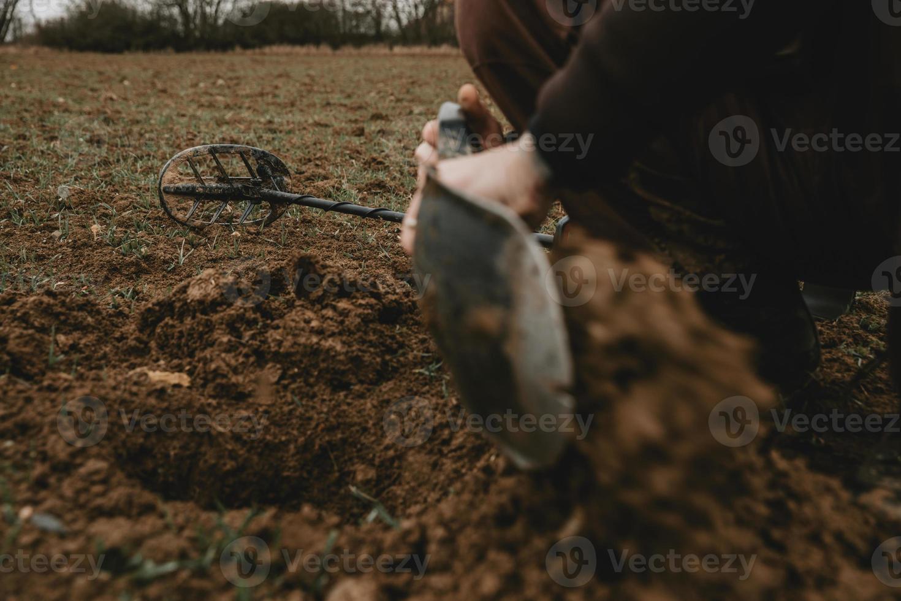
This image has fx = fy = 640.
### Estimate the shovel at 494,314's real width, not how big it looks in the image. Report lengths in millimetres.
Around 117 millimetres

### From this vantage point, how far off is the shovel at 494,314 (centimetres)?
Around 55.2 centimetres

